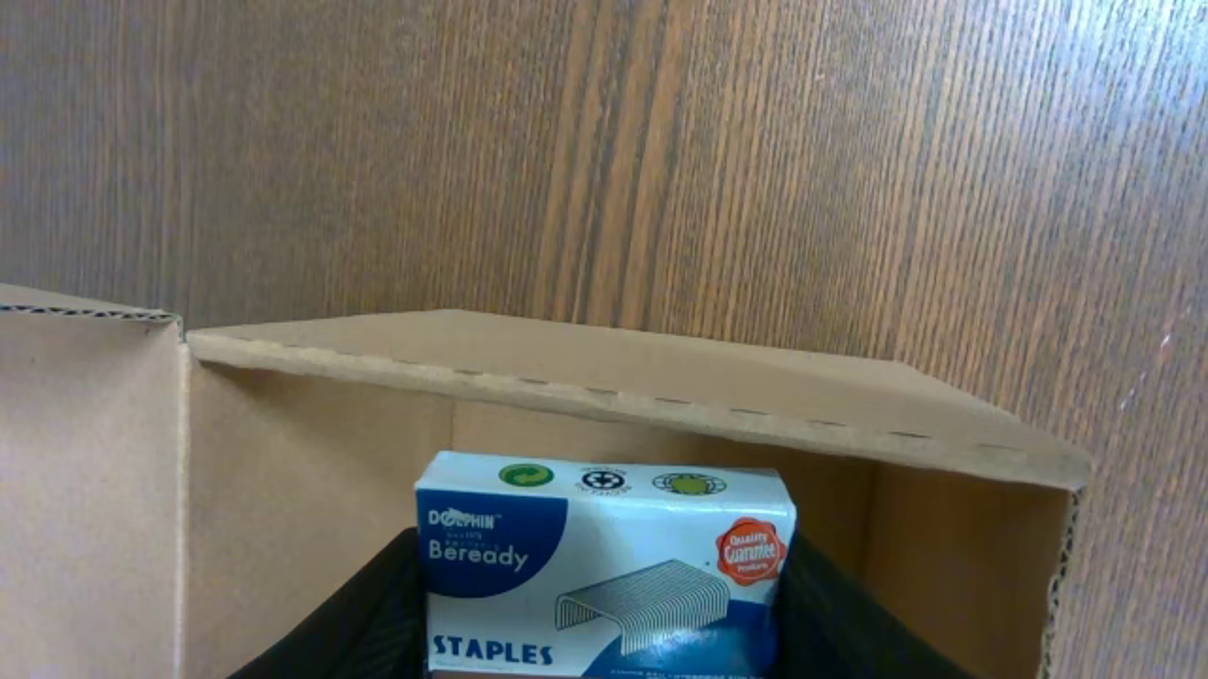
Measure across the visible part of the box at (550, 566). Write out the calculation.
True span ≈ 4.7 cm
Endpoints: (423, 559), (777, 580)
Apparent span = √((777 - 423)² + (580 - 559)²) = 355 px
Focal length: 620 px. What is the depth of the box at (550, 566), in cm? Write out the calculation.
Depth = focal length × true span / apparent span = 620 × 4.7 / 355 = 8.2 cm
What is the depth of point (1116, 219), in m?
0.154
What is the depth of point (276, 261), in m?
0.212
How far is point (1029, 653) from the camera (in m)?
0.076
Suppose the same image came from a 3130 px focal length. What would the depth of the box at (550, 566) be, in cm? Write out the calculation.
Depth = focal length × true span / apparent span = 3130 × 4.7 / 355 = 41.4 cm
